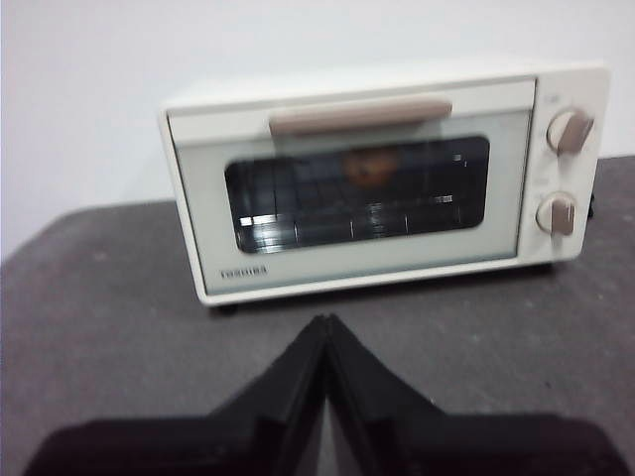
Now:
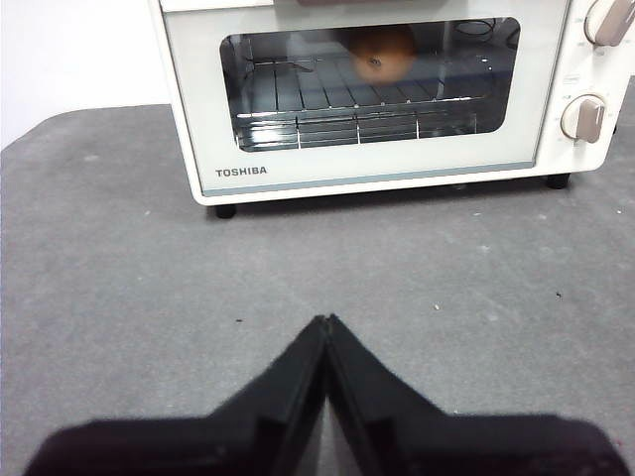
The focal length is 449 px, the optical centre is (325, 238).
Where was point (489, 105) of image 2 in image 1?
[470, 203]
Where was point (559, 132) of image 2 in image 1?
[535, 226]
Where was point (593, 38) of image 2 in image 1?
[556, 147]
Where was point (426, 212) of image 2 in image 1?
[419, 303]
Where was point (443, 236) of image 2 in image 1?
[436, 327]
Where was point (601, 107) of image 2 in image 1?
[571, 205]
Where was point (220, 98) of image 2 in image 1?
[224, 210]
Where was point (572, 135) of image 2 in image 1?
[548, 229]
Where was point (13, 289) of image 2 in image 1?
[23, 393]
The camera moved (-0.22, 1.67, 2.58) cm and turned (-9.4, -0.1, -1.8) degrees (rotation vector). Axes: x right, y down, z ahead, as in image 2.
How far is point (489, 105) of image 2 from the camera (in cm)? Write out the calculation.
In image 1: (470, 203)
Lens distortion: small
Without the rotation = (470, 203) rotated by (9.4, 0.1, 1.8) degrees = (477, 132)
Disparity in y = 132 − 105 = 27 px
Pixels from centre = 132 − 238 = -106 px
Depth = (focal length × move down − pixels from centre × move ahead) / disparity = (449 × 1.67 − (-106) × 2.58) / 27 = (749.83 − (-273.48)) / 27 = 1023.31 / 27 = 37.9 cm
